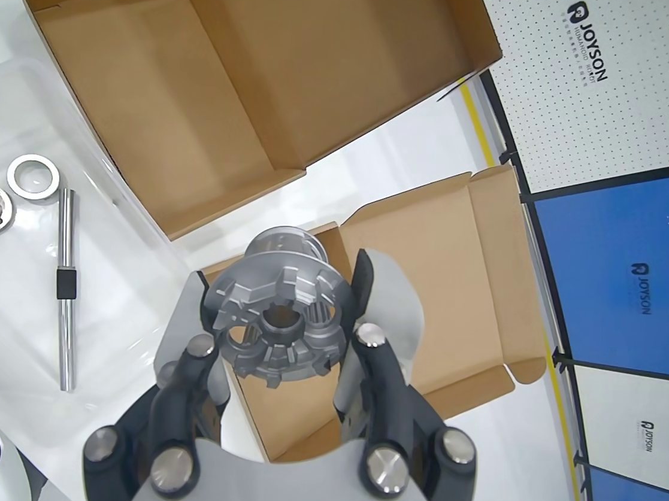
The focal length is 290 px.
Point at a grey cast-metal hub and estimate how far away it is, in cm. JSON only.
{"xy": [277, 314], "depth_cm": 11.2}
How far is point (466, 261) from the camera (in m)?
0.433
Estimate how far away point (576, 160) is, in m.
1.482
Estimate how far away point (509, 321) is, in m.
0.445
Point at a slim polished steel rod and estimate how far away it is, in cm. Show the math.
Location: (66, 297)
Endpoints: (67, 188), (67, 391)
Apparent size = 391 - 188 = 203 px
True size ~ 22.6 cm
Distance from the camera = focal length * true size / apparent size = 290 * 22.6 / 203 = 32.3 cm
